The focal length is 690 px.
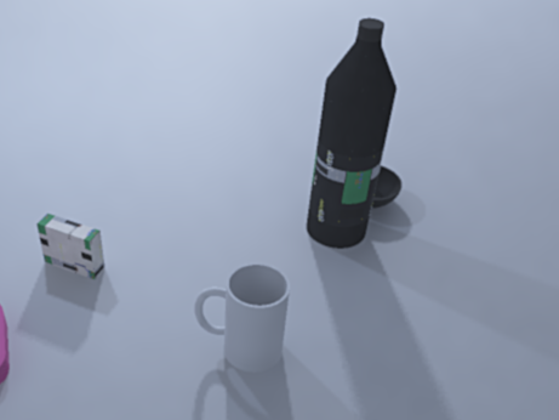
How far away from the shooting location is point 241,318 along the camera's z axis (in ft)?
2.481

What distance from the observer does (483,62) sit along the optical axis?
1.487 m

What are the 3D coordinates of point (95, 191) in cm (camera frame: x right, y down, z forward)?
(-28.5, -3.0, 106.0)

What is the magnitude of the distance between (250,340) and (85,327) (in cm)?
22.1

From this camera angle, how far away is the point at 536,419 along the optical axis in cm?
79.1

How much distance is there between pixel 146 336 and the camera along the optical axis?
2.749 ft

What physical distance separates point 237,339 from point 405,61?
877 millimetres

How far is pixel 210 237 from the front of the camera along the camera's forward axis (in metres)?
0.995

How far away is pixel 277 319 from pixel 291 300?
14.4 cm

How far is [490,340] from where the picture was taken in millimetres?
881

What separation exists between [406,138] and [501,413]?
56.8 centimetres

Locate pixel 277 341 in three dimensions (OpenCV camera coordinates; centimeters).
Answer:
(-0.2, 15.2, 79.2)

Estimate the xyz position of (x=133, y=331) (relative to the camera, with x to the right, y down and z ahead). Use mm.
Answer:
(-181, 151, 842)

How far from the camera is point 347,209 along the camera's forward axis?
953 mm

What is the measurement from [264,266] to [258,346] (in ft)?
0.301

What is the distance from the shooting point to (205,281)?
36.36 inches

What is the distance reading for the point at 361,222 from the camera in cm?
98.1
